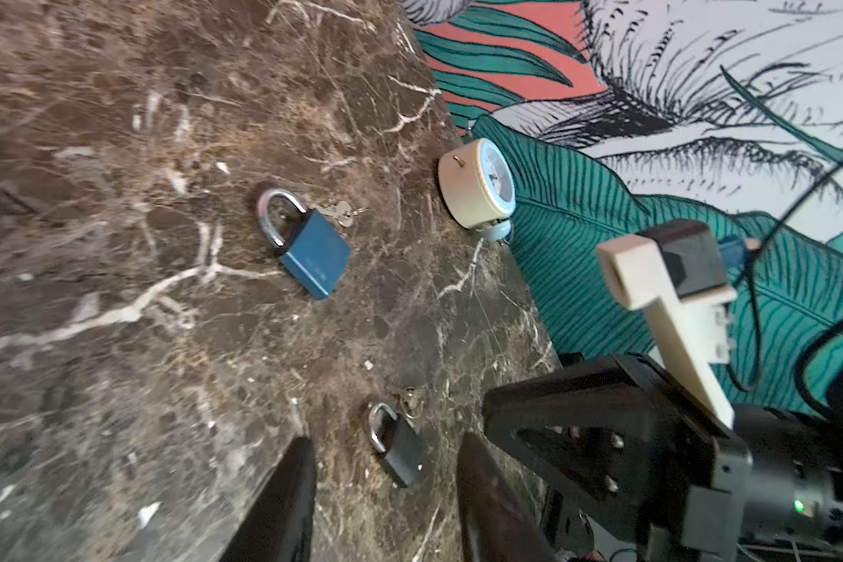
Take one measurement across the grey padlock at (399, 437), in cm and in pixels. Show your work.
Actual size ≈ 3.0 cm
Edge pixels: (377, 454), (413, 428)
Size in the image = √((413 - 377)² + (454 - 428)²) = 44 px
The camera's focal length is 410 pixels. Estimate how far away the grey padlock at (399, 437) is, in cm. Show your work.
Distance from the camera = focal length × actual size / size in the image = 410 × 3.0 / 44 = 28.0 cm
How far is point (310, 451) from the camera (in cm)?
9.0
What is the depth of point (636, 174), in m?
0.52
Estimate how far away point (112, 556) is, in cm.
15.8
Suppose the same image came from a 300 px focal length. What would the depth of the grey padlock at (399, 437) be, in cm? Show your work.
Distance from the camera = focal length × actual size / size in the image = 300 × 3.0 / 44 = 20.5 cm
